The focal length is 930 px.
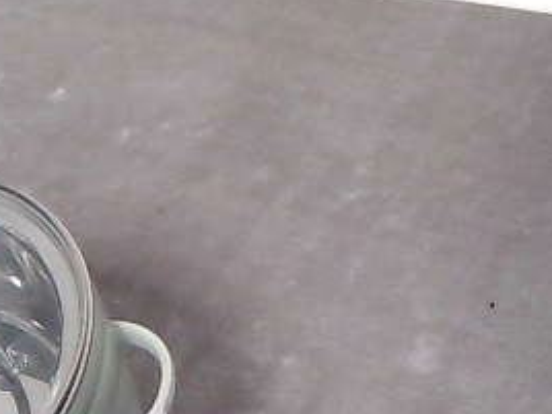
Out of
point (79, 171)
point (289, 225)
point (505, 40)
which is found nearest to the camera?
point (289, 225)

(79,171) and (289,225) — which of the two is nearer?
(289,225)

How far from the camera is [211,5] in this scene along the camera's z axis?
815 millimetres

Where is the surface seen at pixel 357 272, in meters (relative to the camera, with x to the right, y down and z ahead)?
(0.051, 0.042, 0.592)

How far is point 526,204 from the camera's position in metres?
0.622

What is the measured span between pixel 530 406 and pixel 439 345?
0.060 meters

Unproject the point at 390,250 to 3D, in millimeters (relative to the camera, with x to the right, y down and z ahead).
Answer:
(72, 28, 603)

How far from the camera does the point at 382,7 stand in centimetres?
78.9

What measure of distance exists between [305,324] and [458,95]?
0.764 ft

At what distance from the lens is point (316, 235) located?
61.5 cm

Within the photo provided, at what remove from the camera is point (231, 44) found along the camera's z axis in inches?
30.35

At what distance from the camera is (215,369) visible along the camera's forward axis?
21.49 inches

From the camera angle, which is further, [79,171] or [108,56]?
[108,56]

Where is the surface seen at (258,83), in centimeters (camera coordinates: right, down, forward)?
(-1.4, -9.5, 73.2)

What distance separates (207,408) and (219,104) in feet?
0.896

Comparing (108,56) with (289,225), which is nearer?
(289,225)

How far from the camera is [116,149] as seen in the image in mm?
691

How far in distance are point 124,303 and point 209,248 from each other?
6.9 centimetres

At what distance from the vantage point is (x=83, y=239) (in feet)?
2.057

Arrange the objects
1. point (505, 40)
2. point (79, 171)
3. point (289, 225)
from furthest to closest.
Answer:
point (505, 40) > point (79, 171) > point (289, 225)

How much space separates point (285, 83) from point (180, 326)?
24.1 cm

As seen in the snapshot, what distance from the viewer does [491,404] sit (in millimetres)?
520

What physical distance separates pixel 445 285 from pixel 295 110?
19.5cm
